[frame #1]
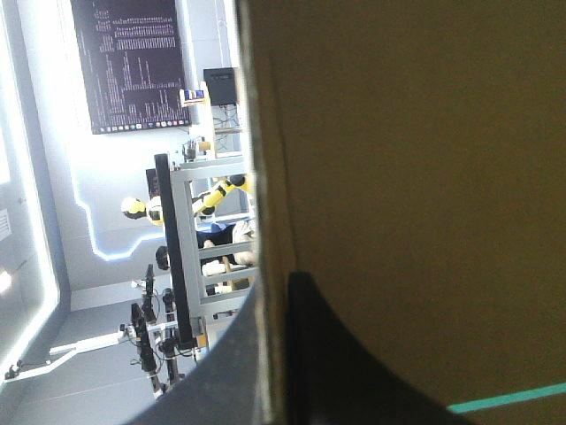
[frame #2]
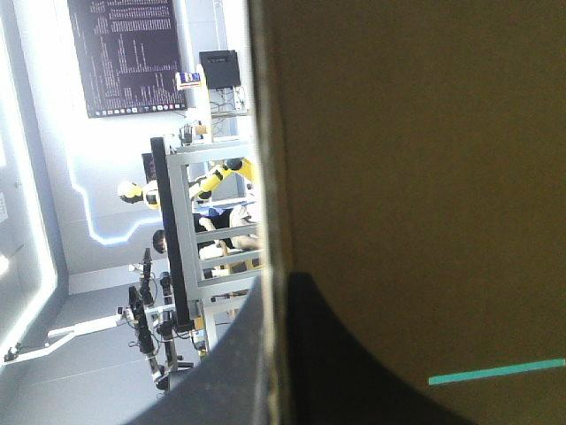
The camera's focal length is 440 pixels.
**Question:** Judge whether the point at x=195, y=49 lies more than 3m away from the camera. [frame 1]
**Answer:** yes

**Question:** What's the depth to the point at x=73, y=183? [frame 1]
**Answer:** The depth is 4.70m.

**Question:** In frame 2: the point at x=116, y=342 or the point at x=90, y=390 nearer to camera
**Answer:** The point at x=90, y=390 is nearer the lens.

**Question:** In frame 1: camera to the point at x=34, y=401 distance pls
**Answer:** About 3.61m.

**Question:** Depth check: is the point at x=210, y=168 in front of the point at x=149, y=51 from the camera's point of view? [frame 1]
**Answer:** yes

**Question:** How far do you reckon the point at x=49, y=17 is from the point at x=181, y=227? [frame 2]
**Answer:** About 3.71m apart.

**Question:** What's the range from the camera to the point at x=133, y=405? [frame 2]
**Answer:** That's 3.46m.

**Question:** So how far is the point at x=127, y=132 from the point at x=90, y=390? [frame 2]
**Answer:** About 2.52m apart.

